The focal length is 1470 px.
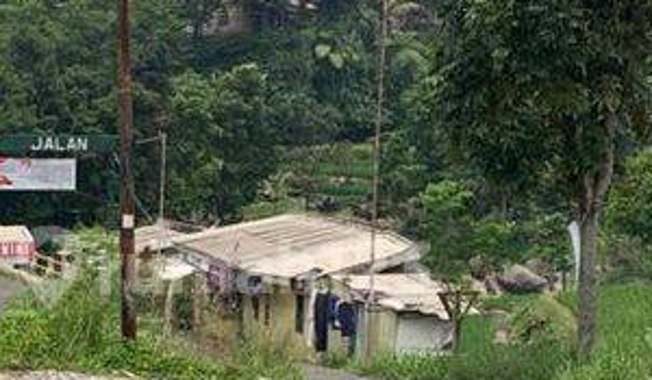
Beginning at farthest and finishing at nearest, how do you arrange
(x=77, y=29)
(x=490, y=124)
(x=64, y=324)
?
(x=77, y=29), (x=490, y=124), (x=64, y=324)

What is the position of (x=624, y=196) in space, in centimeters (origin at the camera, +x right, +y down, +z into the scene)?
(1083, 26, 5447)

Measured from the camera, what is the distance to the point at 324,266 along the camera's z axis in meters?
35.8

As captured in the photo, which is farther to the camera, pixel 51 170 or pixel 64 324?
pixel 51 170

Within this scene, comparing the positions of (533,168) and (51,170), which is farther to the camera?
(51,170)

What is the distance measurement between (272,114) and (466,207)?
15.9 meters

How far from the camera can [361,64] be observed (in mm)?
75052

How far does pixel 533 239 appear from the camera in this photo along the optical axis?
56027mm

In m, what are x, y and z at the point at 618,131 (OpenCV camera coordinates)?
(5.04, -1.00, 25.97)

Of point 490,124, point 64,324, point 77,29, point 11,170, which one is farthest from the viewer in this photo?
point 77,29

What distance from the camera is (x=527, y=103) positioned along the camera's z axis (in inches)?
937

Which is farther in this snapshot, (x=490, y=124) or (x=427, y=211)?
(x=427, y=211)

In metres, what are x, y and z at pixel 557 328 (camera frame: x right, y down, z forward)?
(5.43, 3.28, 34.93)

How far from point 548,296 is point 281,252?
1167 cm

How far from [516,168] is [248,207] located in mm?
35533

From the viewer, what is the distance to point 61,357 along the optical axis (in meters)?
17.2

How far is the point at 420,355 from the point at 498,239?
727 inches

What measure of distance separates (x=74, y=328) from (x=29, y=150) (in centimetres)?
3442

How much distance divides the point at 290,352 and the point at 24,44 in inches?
1624

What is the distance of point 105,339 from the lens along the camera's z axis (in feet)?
58.5

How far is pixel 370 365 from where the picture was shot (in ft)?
103

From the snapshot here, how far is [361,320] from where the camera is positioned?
3540 cm

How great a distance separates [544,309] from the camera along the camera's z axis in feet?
130
